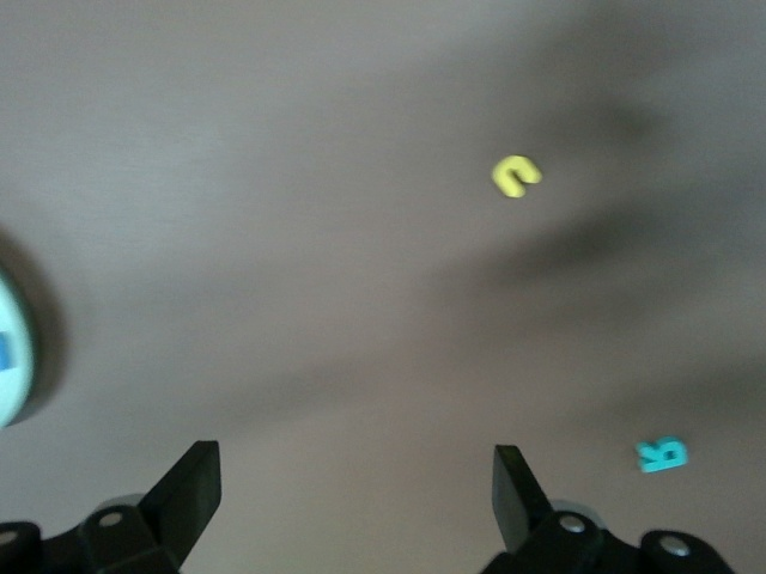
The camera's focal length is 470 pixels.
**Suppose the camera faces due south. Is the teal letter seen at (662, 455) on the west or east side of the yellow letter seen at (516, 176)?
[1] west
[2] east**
[1] west

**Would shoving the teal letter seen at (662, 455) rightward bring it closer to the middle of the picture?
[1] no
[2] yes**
[1] no

